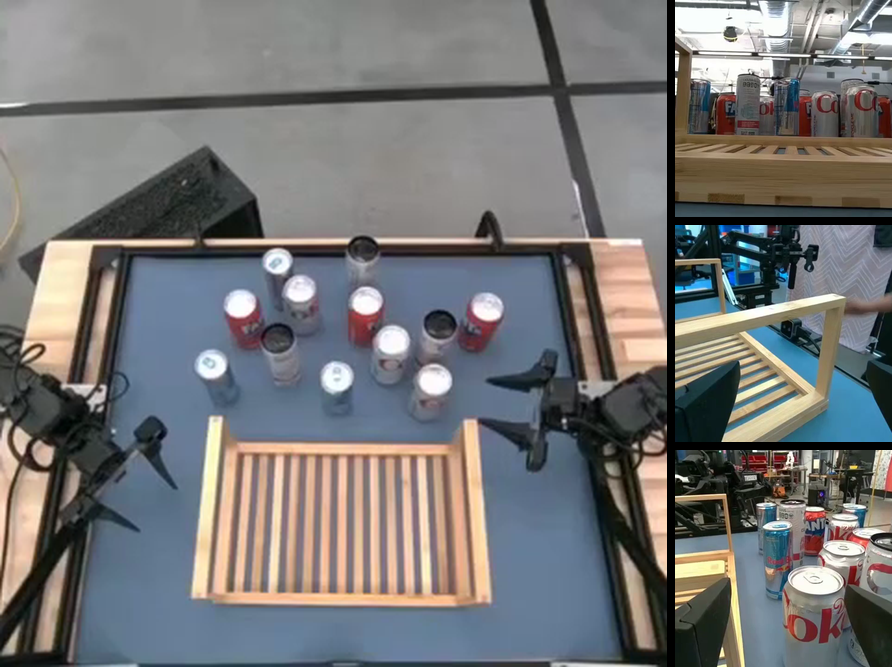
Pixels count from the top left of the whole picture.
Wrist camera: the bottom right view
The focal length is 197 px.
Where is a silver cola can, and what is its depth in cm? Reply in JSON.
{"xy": [814, 610], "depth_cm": 17.3}
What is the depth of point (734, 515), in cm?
72.3
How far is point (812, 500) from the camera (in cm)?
416.0
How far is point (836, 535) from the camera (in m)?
0.41
